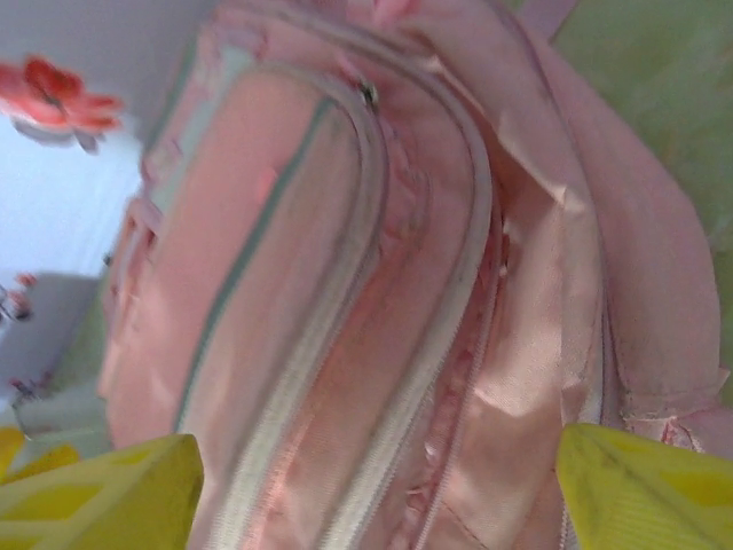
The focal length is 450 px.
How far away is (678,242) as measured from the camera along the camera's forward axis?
14.5cm

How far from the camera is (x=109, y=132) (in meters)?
0.46

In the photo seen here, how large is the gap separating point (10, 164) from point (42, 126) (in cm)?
5.6

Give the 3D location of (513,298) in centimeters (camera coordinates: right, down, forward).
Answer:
(4.9, 0.8, 15.1)

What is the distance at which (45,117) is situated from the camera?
42.5cm

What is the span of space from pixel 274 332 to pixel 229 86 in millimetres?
136

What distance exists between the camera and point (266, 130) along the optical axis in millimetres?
180

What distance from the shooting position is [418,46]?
17.5cm

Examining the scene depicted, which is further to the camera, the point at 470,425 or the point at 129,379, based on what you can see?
the point at 129,379

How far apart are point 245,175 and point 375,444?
0.12 m

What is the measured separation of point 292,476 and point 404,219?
0.09 m

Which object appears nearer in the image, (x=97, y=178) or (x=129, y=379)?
(x=129, y=379)

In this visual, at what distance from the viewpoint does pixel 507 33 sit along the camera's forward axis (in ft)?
0.53

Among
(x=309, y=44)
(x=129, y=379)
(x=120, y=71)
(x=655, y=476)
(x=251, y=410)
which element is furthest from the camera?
(x=120, y=71)

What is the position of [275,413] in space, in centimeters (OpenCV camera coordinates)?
(-3.1, 4.4, 14.4)

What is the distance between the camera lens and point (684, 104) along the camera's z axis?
0.597 ft

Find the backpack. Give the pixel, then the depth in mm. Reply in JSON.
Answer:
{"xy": [345, 288], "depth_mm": 137}

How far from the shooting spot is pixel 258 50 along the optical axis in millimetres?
231
